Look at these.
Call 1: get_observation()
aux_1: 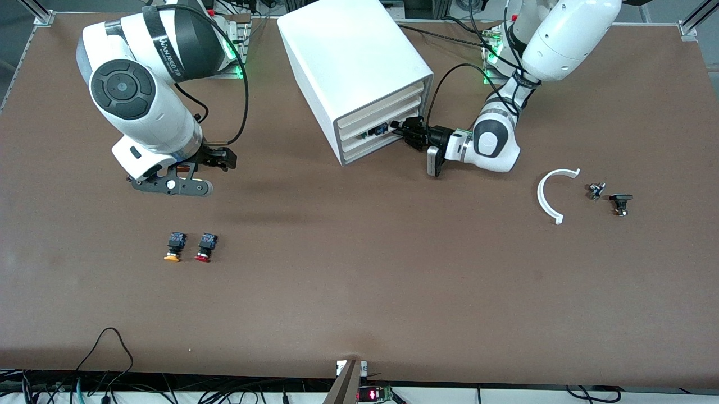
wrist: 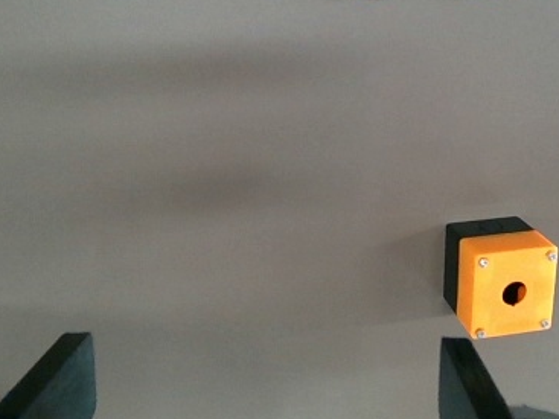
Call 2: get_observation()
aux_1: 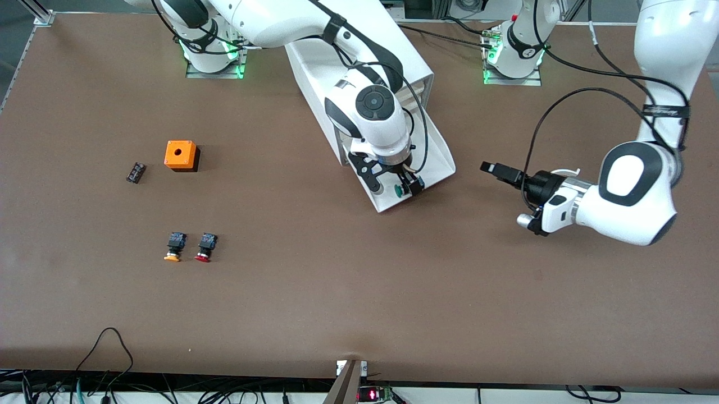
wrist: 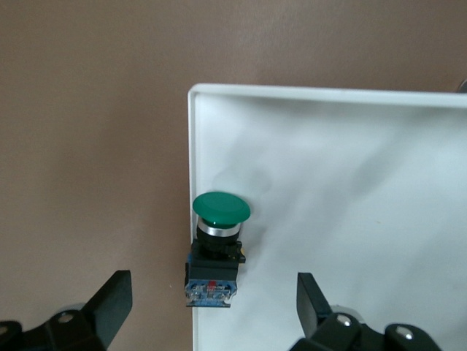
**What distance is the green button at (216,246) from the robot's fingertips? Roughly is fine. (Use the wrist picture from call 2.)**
1 inch away.

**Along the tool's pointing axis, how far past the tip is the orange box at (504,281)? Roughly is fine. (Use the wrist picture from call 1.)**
Looks like 12 inches.

